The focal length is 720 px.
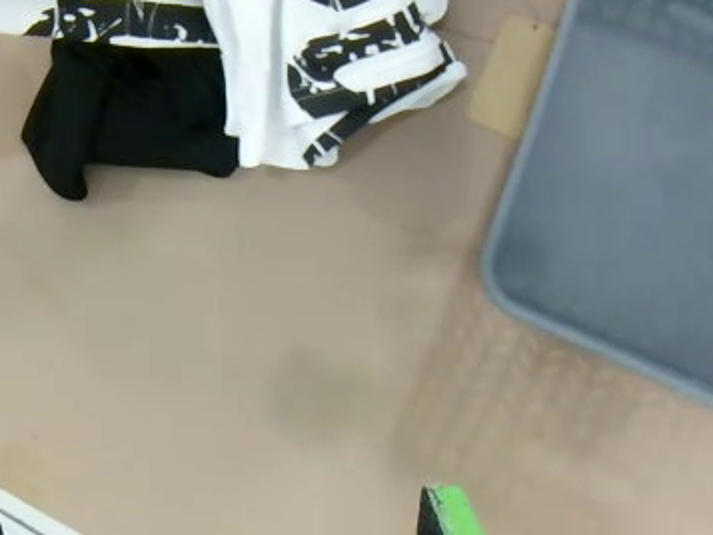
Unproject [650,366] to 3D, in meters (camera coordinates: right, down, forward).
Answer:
(0.135, 0.042, 0.314)

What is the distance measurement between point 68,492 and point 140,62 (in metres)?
0.301

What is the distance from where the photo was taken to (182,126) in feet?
1.464

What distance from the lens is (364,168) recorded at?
459mm

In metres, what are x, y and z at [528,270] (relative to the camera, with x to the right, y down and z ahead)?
(0.106, 0.001, 0.442)

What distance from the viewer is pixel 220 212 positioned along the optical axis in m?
0.468

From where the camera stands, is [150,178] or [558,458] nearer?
[558,458]

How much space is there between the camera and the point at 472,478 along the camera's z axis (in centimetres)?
44.2

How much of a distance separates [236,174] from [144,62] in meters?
0.095

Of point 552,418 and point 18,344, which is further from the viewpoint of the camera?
point 18,344

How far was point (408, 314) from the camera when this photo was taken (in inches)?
17.79

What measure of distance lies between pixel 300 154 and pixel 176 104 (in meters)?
0.098

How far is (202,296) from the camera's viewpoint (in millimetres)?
467

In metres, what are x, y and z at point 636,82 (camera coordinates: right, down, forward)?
(0.182, -0.120, 0.439)

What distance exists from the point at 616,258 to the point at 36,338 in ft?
1.287

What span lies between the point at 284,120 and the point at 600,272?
211mm

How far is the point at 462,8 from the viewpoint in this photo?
457 mm

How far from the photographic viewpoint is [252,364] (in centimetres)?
46.1

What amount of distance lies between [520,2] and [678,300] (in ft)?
0.698

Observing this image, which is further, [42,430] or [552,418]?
[42,430]

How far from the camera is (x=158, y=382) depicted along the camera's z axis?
0.467 meters
